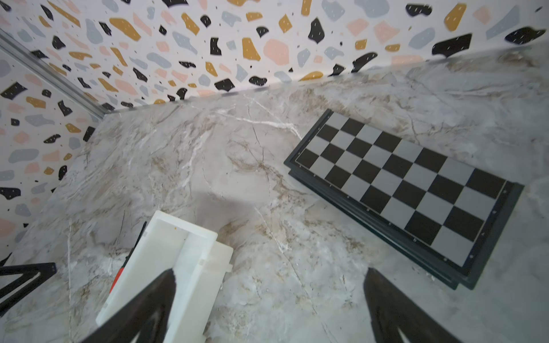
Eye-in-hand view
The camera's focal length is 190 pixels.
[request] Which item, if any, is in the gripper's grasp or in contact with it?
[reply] The gripper doesn't appear to be holding anything.
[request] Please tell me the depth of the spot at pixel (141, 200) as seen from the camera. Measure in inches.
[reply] 17.0 inches.
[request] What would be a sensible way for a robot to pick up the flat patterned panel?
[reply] Grip it firmly by its dark outer rim and keep it level while lifting.
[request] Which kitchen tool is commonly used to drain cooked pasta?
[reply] A colander
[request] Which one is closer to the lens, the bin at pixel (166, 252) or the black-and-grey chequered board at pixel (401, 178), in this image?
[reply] The black-and-grey chequered board.
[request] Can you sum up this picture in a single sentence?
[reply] A camera on a gripper looks down at a marbled surface with a chequered board and a white box-like object on it, with a terrazzo-patterned wall behind.
